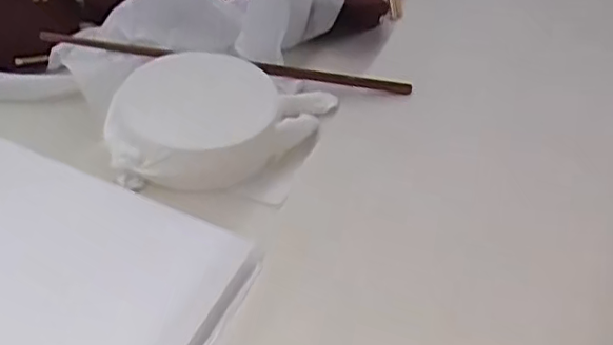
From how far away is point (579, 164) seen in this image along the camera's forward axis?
118.7 cm

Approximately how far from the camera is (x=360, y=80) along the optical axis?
0.465 m

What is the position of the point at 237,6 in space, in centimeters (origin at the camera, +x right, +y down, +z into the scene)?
(-4.8, -11.5, 44.9)

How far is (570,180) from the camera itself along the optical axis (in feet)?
3.847

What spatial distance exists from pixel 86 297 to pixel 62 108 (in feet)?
0.379

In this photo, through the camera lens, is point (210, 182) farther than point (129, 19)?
No

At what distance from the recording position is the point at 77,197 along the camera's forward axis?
1.234 feet

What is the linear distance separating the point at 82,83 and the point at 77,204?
0.079 m

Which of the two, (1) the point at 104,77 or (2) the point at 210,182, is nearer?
(2) the point at 210,182

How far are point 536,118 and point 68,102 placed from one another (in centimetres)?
96.8

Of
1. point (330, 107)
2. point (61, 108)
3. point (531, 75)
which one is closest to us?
point (61, 108)

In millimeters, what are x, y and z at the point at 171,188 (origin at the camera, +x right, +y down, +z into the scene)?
(-78, 9, 376)

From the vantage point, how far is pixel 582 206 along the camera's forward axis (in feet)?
4.105

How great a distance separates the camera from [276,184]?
15.35 inches

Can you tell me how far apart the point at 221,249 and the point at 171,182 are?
5.0cm

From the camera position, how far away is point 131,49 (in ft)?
1.397

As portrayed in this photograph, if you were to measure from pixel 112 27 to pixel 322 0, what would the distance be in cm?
14.9

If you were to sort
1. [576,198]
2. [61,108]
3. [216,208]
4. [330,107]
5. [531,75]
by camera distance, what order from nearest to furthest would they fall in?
[216,208] → [61,108] → [330,107] → [531,75] → [576,198]

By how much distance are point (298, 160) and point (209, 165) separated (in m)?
0.062

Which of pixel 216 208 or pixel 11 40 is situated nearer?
pixel 216 208

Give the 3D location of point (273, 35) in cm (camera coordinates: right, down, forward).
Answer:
(-2.4, -9.7, 46.0)

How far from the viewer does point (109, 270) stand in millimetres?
383

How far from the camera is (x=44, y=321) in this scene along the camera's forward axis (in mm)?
393
